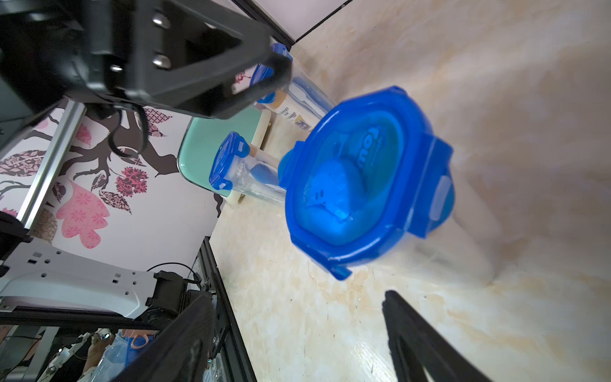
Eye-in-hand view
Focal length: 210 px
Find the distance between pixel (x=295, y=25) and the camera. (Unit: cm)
71.5
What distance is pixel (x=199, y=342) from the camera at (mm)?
77
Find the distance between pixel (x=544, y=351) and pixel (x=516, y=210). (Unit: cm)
8.5
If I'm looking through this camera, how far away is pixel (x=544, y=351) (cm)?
13.2
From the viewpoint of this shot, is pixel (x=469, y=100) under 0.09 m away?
No.
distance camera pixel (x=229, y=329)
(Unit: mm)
423
